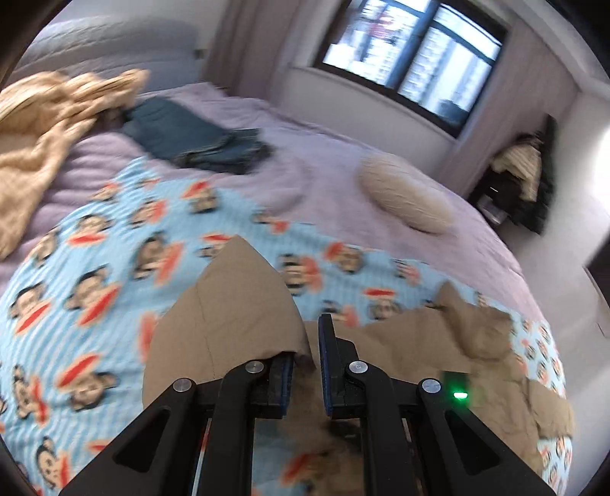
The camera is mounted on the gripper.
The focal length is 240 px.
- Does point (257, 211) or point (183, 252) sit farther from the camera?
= point (257, 211)
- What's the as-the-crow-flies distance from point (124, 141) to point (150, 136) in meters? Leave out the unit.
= 0.081
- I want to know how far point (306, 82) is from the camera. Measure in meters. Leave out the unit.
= 1.351
